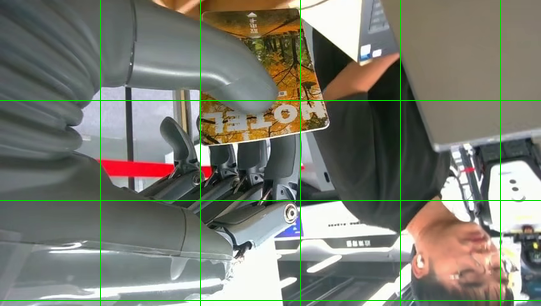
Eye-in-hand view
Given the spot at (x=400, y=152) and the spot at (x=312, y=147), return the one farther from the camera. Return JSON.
{"answer": "spot at (x=312, y=147)"}
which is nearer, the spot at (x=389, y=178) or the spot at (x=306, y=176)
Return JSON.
{"answer": "spot at (x=389, y=178)"}
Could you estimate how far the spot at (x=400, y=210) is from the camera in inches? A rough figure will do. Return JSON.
{"answer_in": 26}
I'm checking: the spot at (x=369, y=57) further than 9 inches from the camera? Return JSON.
{"answer": true}
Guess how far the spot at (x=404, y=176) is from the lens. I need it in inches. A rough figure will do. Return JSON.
{"answer_in": 25}
